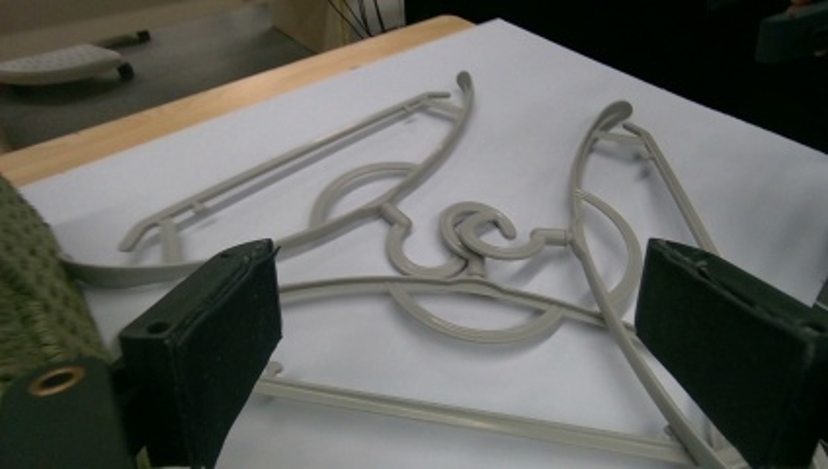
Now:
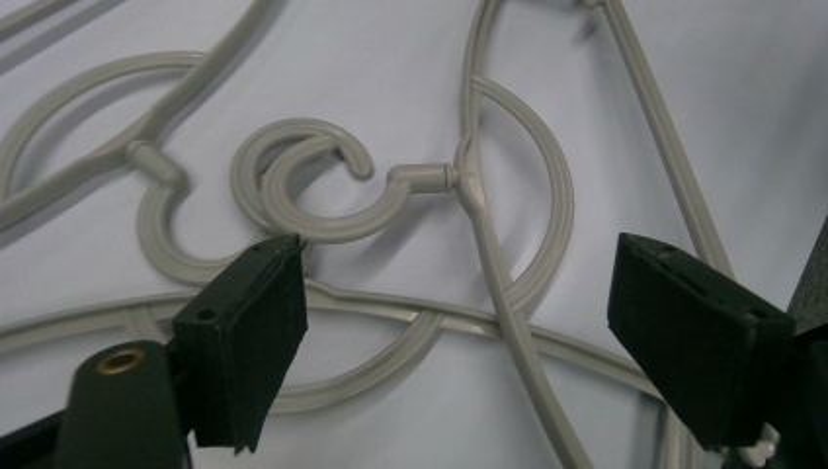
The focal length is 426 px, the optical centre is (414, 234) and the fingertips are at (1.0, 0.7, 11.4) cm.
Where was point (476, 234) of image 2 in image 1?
[584, 268]
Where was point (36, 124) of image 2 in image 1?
[329, 191]
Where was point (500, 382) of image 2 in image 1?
[603, 355]
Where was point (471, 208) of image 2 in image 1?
[581, 253]
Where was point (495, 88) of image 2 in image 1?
[590, 196]
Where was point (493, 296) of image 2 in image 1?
[597, 301]
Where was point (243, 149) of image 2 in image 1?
[444, 213]
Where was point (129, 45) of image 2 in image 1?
[374, 158]
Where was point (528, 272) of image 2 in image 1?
[617, 289]
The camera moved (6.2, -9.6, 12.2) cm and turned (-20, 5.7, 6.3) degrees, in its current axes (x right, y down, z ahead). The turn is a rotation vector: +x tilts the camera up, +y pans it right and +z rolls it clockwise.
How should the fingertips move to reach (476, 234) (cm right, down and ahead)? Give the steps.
Match in image 1: (584, 268)
Lens distortion: small
Corrected for the turn = (584, 268) rotated by (20, -5.7, -6.3) degrees = (537, 101)
Shift in y = 101 - 234 = -133 px
Pixels from centre = 101 - 234 = -133 px
Depth = (focal length · move down - pixels from centre · move ahead) / shift = (426 · (-9.6) - (-133) · 12.2) / (-133) = (-4089.6 - (-1622.6)) / (-133) = -2467 / (-133) = 18.5 cm
Right of the camera = (x - centre x) · depth / focal length = (476 - 414) · 18.5 / 426 = 2.7 cm
Down from the camera = (y - centre y) · depth / focal length = (234 - 234) · 18.5 / 426 = 0.0 cm
From the fingertips = (right, down, depth) - fingertips = (2.7, 0.0, 18.5) - (1.0, 0.7, 11.4) = (1.7, -0.7, 7.1) cm
Would the fingertips close on that exact spot? no
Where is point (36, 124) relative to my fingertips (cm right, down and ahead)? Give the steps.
Match in image 1: (329, 191)
Lens distortion: small
Corrected for the turn = (329, 191) rotated by (20, -5.7, -6.3) degrees = (259, 39)
Shift in x = 259 - 36 = 223 px
Pixels from centre = 259 - 414 = -155 px
Depth = (focal length · move right - pixels from centre · move ahead) / shift = (426 · 6.2 - (-155) · 12.2) / 223 = (2641.2 - (-1891)) / 223 = 4532.2 / 223 = 20.3 cm
Right of the camera ≈ -18.3 cm
Down from the camera ≈ -5.3 cm
From the fingertips = (right, down, depth) - fingertips = (-18.3, -5.3, 20.3) - (1.0, 0.7, 11.4) = (-19.3, -6.0, 8.9) cm
Would the fingertips close on that exact spot? no
